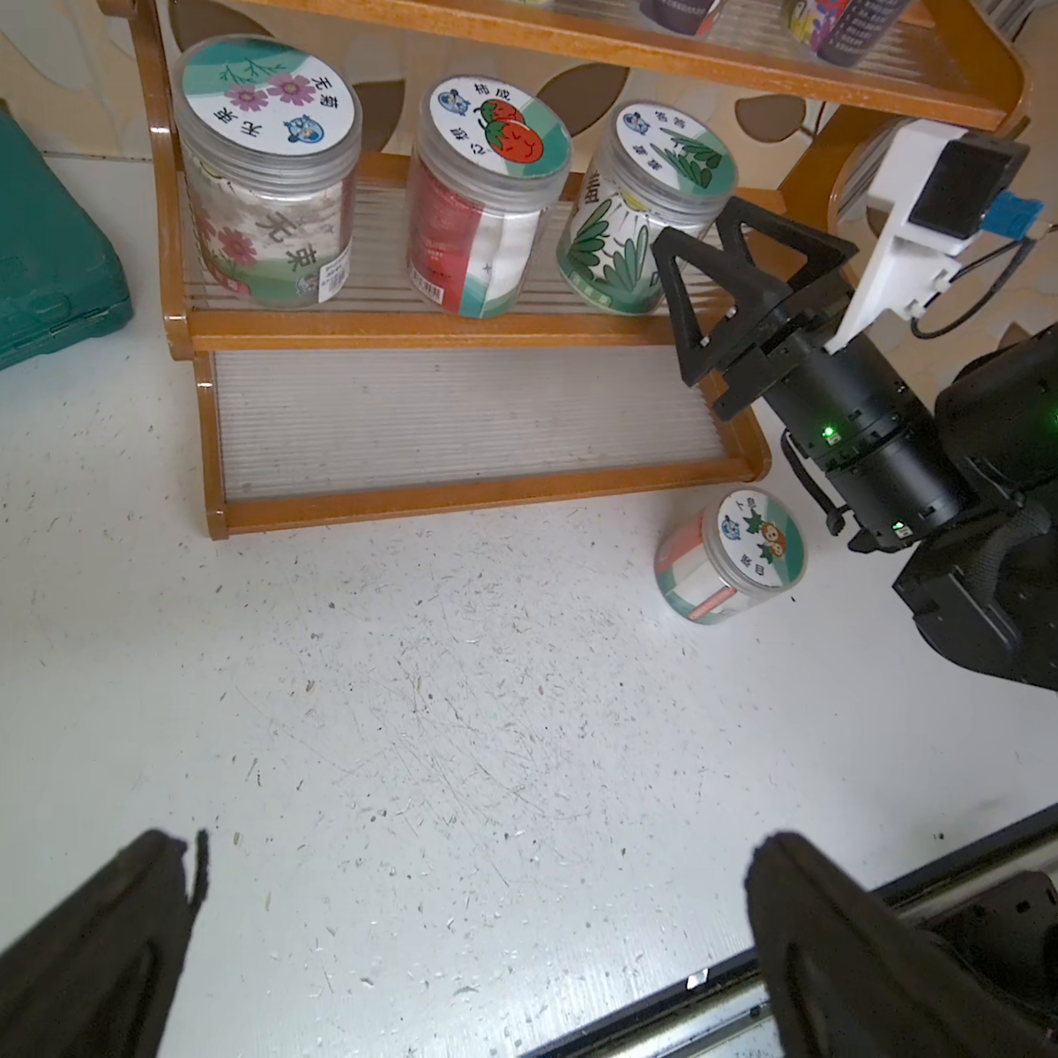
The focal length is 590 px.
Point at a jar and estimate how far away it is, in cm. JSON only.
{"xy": [267, 108], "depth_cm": 26.6}
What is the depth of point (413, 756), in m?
0.406
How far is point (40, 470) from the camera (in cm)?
41.4
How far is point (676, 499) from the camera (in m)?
0.553
